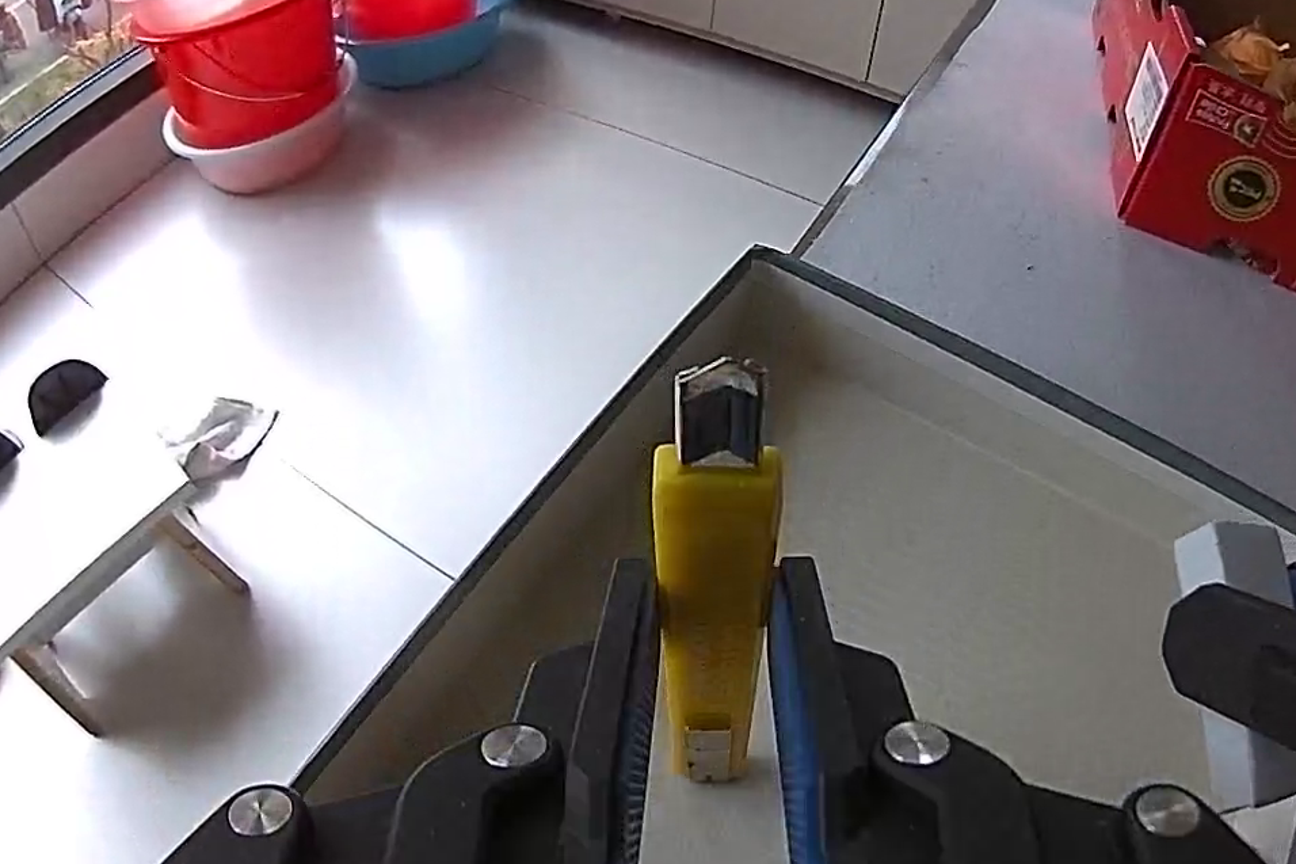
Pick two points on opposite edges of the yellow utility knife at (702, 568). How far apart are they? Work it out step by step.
Actual size ≈ 1.6 cm
Opposite edges: (655, 568), (773, 568)
Apparent size = 773 − 655 = 118 px
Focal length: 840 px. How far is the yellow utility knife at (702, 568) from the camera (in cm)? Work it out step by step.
Distance from the camera = focal length × actual size ÷ apparent size = 840 × 1.6 ÷ 118 = 11.4 cm
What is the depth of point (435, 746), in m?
0.177
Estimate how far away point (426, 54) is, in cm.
127.6
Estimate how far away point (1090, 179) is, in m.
0.358
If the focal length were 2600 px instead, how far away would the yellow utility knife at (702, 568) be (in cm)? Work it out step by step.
Distance from the camera = focal length × actual size ÷ apparent size = 2600 × 1.6 ÷ 118 = 35.3 cm
